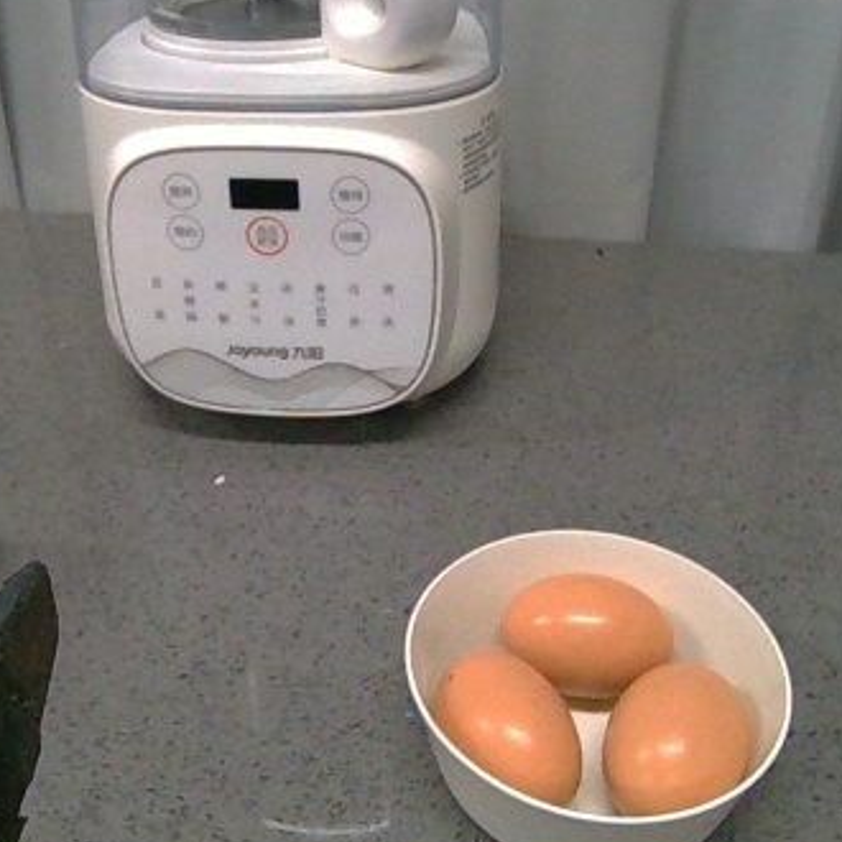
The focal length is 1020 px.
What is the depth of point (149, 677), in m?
0.374
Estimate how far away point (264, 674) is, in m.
0.374
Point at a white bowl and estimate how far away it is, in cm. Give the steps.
Position in the image: (720, 631)
Opposite edges: (460, 561), (720, 821)
Apparent size = sqrt((720 - 460)**2 + (821 - 561)**2) = 368 px
Physical size ~ 11.6 cm
Distance = focal length * physical size / apparent size = 1020 * 11.6 / 368 = 32.2 cm
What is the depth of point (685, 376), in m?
0.555
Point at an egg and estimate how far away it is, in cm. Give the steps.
Position in the image: (501, 713)
Opposite edges: (453, 666), (576, 789)
Apparent size = sqrt((576 - 453)**2 + (789 - 666)**2) = 174 px
Physical size ~ 5.2 cm
Distance = focal length * physical size / apparent size = 1020 * 5.2 / 174 = 30.5 cm
